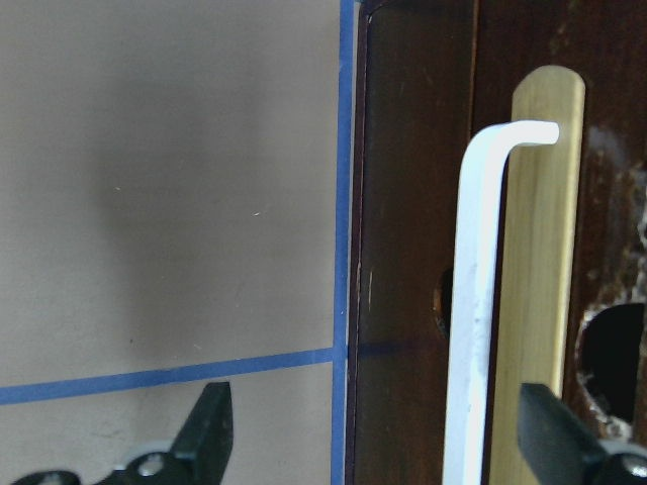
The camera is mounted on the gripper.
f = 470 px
How far apart are pixel (72, 156) and pixel (541, 16) in real space, point to point in centimeters? Leave out the unit.
=> 23.3
What depth does the camera see pixel (72, 156) at in centimeters? Leave out the unit.
=> 25.2
checking depth order, pixel (256, 415) or pixel (406, 218) nearer the camera?
=> pixel (406, 218)
In this picture, how far from the camera is pixel (489, 406) in centimeters? Leave out the unit.
=> 18.7
quick q: pixel (353, 395) farther from cam than pixel (541, 16)?
=> Yes.
Range to pixel (571, 434) in centimeters? Leave out the unit.
=> 11.4
